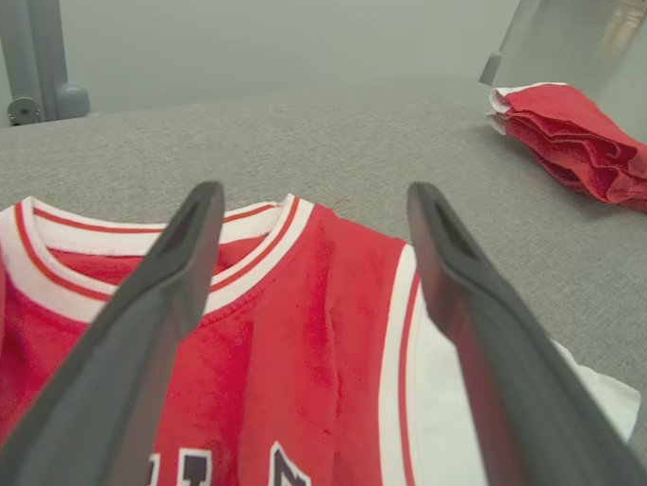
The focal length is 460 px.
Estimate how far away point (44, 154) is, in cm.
26.6
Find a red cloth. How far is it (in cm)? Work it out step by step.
Pixel: (602, 164)
Edge pixels: (565, 186), (614, 123)
Apparent size = √((614 − 565)² + (186 − 123)²) = 80 px
Real size ≈ 6.0 cm
Distance = focal length × real size / apparent size = 460 × 6.0 / 80 = 34.5 cm
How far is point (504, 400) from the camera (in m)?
0.065
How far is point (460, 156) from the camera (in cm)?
38.5
